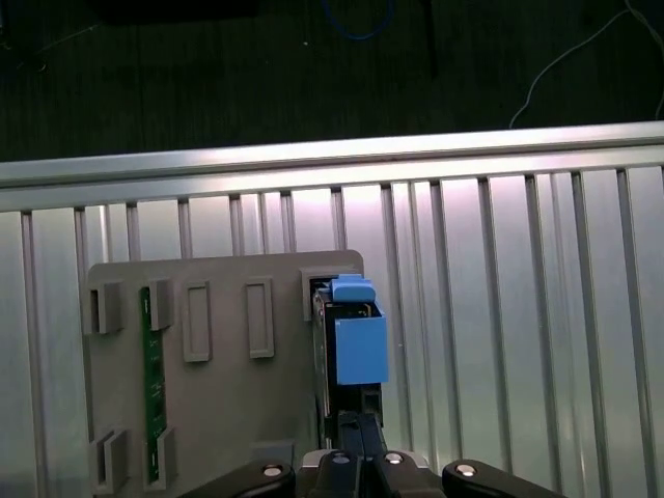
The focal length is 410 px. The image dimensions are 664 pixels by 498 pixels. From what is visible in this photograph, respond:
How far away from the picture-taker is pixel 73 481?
0.30 meters

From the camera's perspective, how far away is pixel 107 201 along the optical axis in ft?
1.03

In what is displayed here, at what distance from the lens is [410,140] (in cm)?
32.8

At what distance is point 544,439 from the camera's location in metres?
0.33

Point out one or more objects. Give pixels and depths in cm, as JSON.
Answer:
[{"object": "disk", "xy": [358, 342], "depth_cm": 16.3}]

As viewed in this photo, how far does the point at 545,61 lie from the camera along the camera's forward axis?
1200 mm

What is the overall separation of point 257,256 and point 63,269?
148 mm

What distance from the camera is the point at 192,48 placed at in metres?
1.11

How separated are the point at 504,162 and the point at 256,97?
36.71 inches

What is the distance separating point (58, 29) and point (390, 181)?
1.23 meters

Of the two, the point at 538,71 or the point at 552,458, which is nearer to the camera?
the point at 552,458

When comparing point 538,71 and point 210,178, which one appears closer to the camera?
point 210,178

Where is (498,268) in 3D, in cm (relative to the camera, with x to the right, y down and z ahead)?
(13.4, 1.1, 33.0)

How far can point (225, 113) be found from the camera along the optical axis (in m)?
1.11

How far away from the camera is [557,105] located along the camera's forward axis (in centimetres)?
119.6

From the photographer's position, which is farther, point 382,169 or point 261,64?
point 261,64

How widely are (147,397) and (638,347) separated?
15.14 inches

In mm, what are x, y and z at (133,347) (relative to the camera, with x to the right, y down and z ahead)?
(-148, 69, 303)
